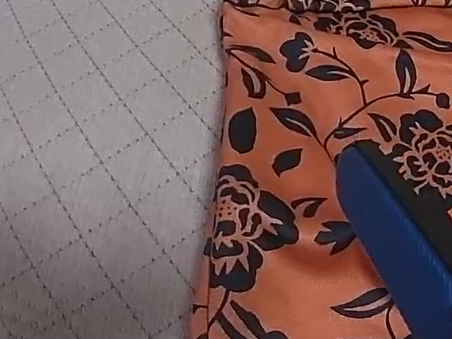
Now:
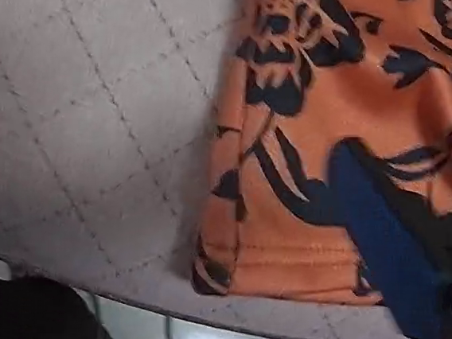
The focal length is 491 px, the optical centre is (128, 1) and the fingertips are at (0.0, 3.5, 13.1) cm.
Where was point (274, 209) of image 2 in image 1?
out of view
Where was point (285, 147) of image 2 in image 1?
[242, 313]
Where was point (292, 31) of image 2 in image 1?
[239, 230]
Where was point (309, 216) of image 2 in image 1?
out of view
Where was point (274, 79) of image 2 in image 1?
[226, 268]
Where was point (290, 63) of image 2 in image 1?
[238, 254]
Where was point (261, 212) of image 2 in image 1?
out of view
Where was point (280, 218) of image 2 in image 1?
out of view
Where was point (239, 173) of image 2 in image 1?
[208, 336]
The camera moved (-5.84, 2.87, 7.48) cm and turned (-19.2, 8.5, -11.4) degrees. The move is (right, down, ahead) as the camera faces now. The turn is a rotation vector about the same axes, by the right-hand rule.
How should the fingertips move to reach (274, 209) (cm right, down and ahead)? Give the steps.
Match in image 1: out of view, so can't triangulate
Depth: about 16.1 cm
Right of the camera: about 5.3 cm
Down from the camera: about 7.5 cm
Offset = (right, down, depth) - fingertips = (5.3, 7.5, 16.1) - (0.0, 3.5, 13.1) = (5.3, 4.0, 3.0) cm
Between the fingers? no
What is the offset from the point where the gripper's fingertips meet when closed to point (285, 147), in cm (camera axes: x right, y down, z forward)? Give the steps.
Match in image 1: (242, 313)
Lens distortion: large, but it mostly cancels out here
With the camera's turn undone = (242, 313) rotated by (19.2, -8.5, 11.4) degrees = (118, 121)
Parallax in x = 118 - 285 = -167 px
Pixels from centre = 118 - 128 = -10 px
Depth = (focal length * move right - pixels from centre * move ahead) / parallax = (491 * (-5.84) - (-10) * 7.48) / (-167) = (-2867.44 - (-74.8)) / (-167) = -2792.64 / (-167) = 16.7 cm
Right of the camera: about 5.8 cm
Down from the camera: about 5.4 cm
Offset = (right, down, depth) - fingertips = (5.8, 5.4, 16.7) - (0.0, 3.5, 13.1) = (5.8, 1.9, 3.6) cm
Between the fingers? no
